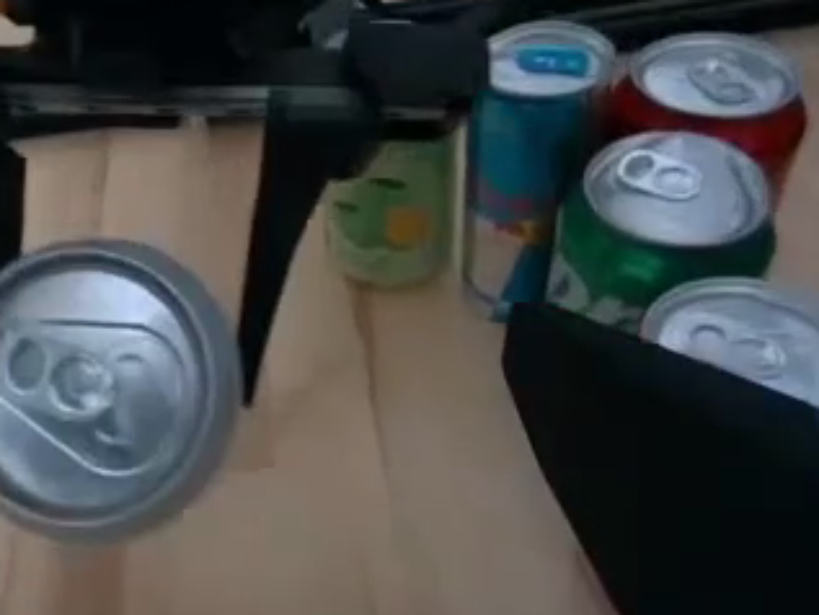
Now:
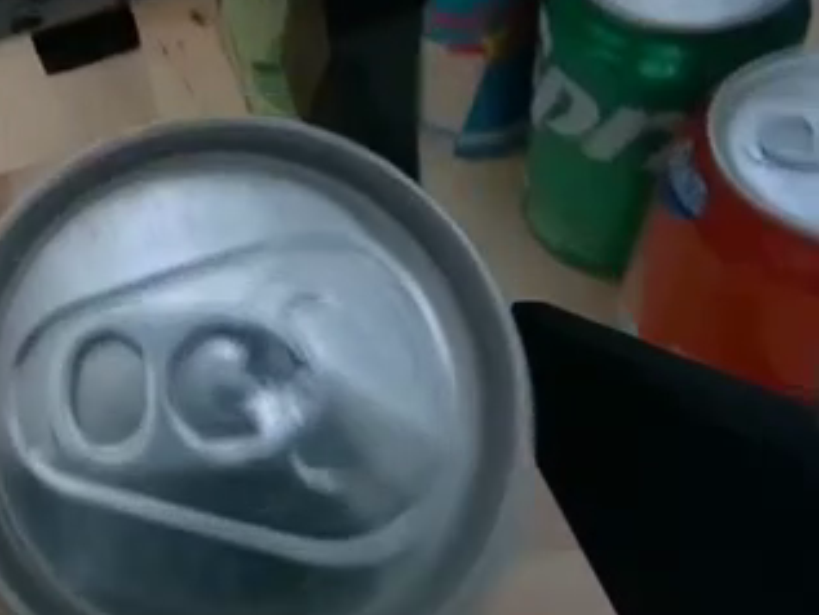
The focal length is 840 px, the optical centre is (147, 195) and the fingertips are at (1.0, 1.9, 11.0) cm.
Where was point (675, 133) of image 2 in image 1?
[636, 322]
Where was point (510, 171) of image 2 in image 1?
[501, 333]
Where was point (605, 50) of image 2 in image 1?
[597, 248]
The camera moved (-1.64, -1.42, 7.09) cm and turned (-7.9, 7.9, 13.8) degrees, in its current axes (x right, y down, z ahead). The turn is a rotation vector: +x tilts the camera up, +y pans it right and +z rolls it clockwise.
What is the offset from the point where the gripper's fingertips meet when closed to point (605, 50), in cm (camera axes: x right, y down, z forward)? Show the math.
Same point in image 1: (597, 248)
Lens distortion: small
Without the rotation = (597, 248) rotated by (7.9, -7.9, -13.8) degrees = (448, 43)
Shift in x = 448 - 605 = -157 px
Pixels from centre = 448 - 147 = 301 px
Depth = (focal length * move right - pixels from centre * move ahead) / shift = (840 * (-1.64) - 301 * 7.09) / (-157) = (-1377.6 - 2134.09) / (-157) = -3511.69 / (-157) = 22.4 cm
Right of the camera = (x - centre x) * depth / focal length = (605 - 147) * 22.4 / 840 = 12.2 cm
Down from the camera = (y - centre y) * depth / focal length = (50 - 195) * 22.4 / 840 = -3.9 cm
From the fingertips = (right, down, depth) - fingertips = (12.2, -3.9, 22.4) - (1.0, 1.9, 11.0) = (11.2, -5.8, 11.4) cm
Between the fingers? no
